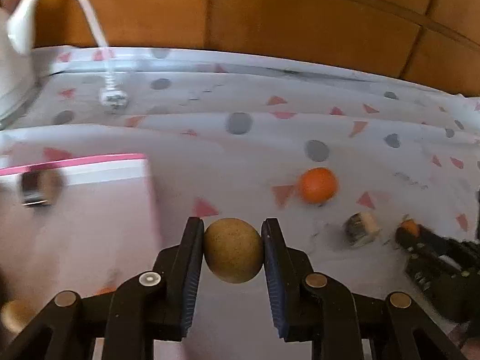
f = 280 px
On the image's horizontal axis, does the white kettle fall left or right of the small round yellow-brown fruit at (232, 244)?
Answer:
left
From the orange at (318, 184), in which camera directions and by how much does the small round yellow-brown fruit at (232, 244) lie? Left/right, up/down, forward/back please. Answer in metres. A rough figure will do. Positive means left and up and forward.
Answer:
0.08, 0.00, -0.16
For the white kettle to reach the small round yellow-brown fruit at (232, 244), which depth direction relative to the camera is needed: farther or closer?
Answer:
closer
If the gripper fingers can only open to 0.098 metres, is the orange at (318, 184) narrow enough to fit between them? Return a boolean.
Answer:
true
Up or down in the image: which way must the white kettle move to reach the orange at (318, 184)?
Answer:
down
